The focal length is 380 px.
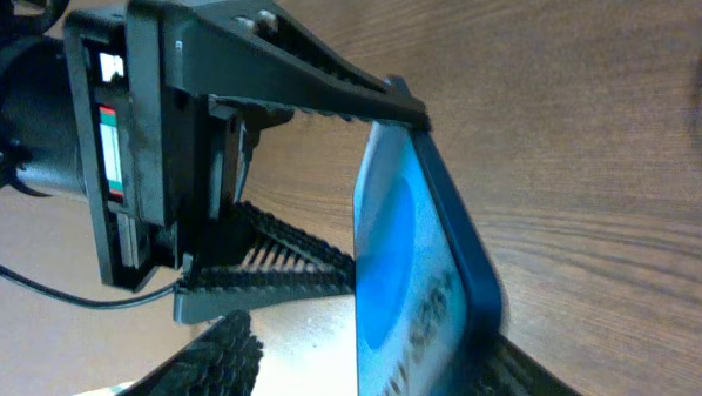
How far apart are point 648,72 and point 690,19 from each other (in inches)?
1.09

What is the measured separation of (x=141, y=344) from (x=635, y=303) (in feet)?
2.866

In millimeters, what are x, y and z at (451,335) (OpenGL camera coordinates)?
(19, -26, -72)

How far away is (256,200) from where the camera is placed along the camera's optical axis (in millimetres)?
579

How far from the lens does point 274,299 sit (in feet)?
0.518

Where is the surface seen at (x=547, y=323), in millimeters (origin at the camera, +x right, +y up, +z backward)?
(124, -79, -238)

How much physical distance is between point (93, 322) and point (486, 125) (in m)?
0.811

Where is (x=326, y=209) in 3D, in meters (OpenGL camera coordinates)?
(-0.027, -0.013, -0.430)

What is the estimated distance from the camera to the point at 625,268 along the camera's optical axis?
20.5 cm

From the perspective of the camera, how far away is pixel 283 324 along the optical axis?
511 millimetres

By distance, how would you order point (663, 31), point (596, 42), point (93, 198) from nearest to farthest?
point (93, 198) → point (663, 31) → point (596, 42)

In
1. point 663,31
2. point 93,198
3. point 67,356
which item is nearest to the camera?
point 93,198

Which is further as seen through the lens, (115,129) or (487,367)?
(115,129)

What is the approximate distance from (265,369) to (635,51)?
1.830 ft

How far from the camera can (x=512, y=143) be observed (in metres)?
0.257

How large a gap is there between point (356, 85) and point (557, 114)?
161mm

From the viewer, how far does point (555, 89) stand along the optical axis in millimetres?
234

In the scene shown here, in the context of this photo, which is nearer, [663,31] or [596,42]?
[663,31]

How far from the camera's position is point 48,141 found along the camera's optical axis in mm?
126

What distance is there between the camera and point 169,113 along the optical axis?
0.112 metres

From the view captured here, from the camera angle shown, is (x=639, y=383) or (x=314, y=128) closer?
(x=639, y=383)

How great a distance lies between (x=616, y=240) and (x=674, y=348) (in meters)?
0.058

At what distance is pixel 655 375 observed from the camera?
0.195 metres
